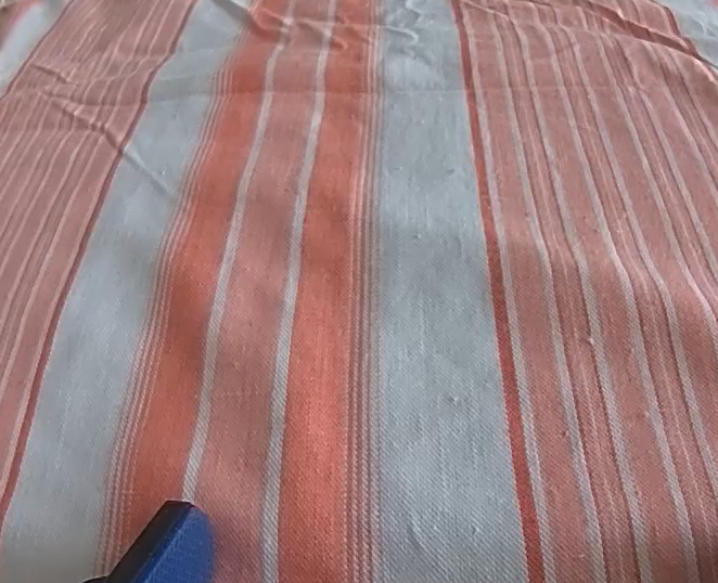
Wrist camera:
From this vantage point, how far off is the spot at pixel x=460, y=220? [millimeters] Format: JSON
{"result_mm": 162}

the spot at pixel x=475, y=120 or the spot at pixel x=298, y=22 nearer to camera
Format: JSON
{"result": "spot at pixel x=475, y=120"}

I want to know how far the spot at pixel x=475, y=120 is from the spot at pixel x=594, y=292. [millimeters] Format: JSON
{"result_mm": 69}

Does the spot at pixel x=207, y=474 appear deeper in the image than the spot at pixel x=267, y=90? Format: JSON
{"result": false}

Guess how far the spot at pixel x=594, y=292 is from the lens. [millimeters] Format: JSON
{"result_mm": 142}

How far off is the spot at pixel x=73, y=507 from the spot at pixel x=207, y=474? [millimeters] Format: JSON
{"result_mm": 32}

